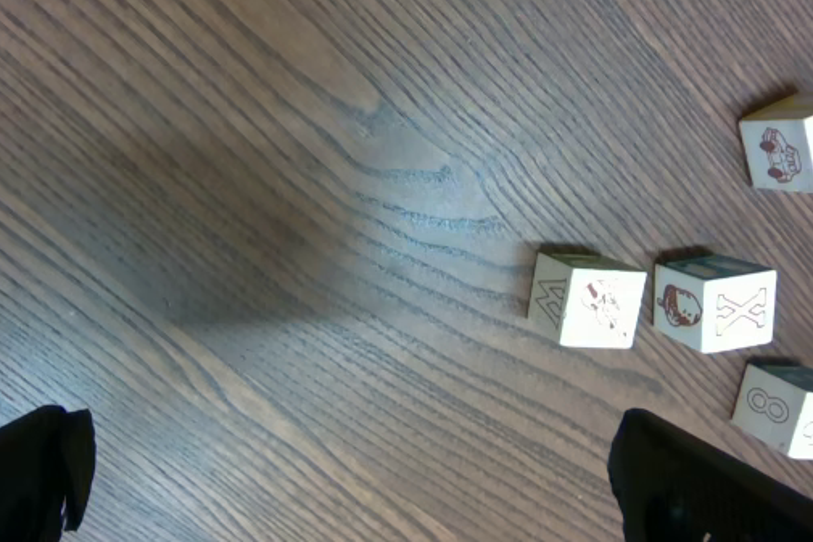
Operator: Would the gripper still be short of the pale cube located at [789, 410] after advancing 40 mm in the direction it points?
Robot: yes
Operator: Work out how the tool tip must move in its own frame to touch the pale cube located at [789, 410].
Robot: 19.7 cm to the right, 8.6 cm down, 10.0 cm forward
